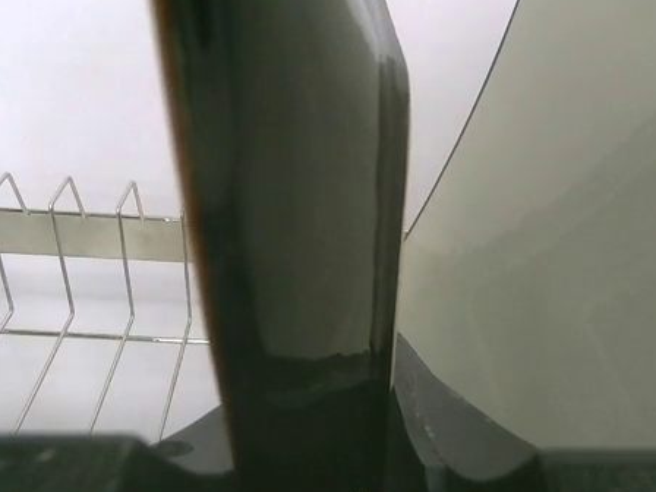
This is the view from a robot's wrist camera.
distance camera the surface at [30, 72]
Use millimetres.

341 mm.

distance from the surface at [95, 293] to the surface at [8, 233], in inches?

4.6 in.

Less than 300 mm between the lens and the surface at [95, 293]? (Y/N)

N.

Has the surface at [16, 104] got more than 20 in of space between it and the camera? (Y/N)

N.

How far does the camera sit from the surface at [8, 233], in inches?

12.0 in.

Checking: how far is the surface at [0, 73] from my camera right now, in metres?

0.343 m.

